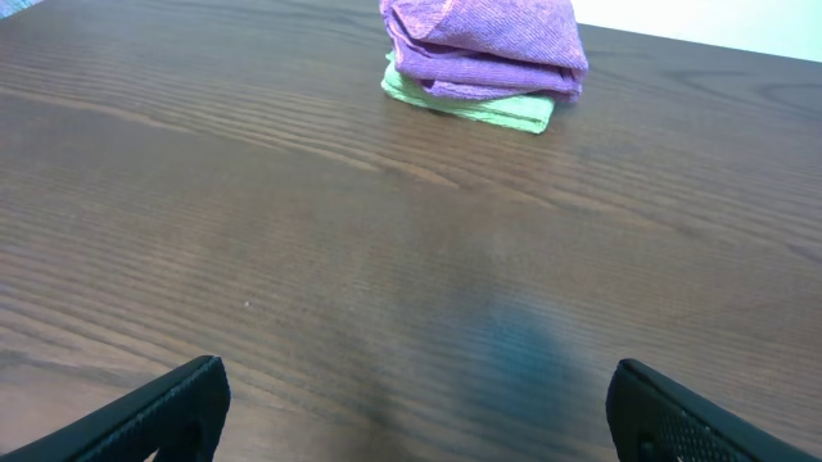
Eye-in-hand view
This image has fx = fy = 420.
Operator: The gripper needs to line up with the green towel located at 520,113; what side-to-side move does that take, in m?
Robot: right by 0.090
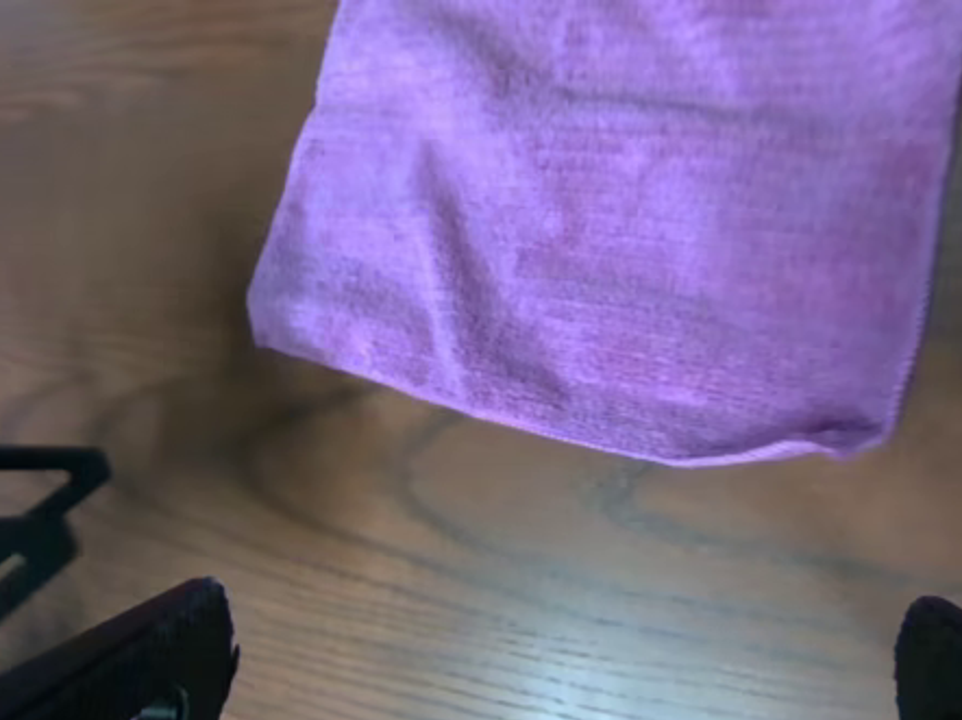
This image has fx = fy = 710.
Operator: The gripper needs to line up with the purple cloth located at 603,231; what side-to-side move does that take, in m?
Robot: right by 0.015
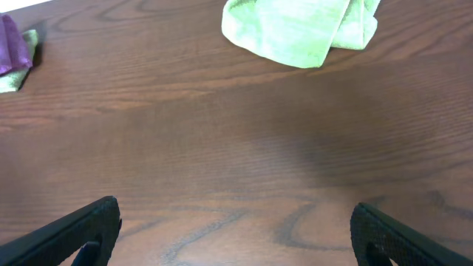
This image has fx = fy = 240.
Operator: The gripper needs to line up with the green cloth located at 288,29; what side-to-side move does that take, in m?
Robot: right by 0.079
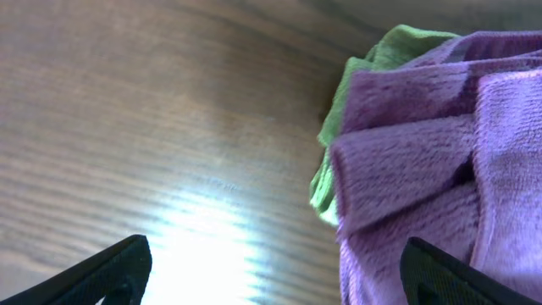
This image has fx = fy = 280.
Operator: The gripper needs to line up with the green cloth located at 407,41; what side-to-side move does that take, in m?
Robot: right by 0.080
